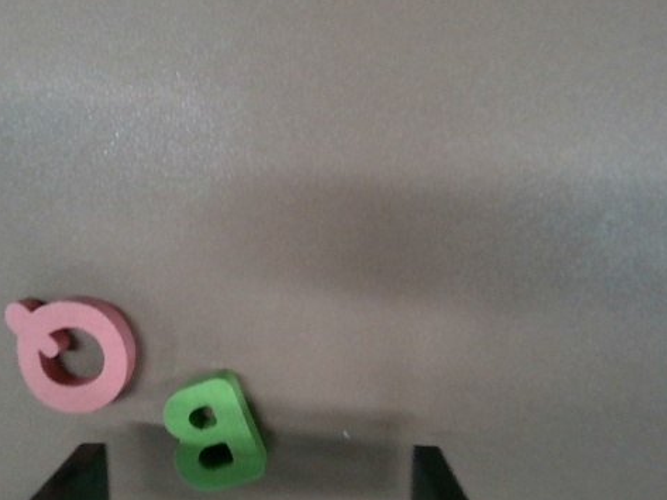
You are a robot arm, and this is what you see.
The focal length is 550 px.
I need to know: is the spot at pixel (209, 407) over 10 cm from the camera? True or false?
True
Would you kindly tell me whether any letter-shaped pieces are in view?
Yes, there are.
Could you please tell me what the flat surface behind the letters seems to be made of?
Brushed metal, it seems
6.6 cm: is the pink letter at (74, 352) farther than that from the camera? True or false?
True
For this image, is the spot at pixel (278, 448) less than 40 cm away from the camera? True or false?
True
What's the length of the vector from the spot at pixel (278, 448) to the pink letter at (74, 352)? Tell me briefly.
That's roughly 6.6 cm.
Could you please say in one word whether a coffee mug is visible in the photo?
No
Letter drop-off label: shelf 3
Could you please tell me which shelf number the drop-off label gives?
The drop-off label gives shelf 3.
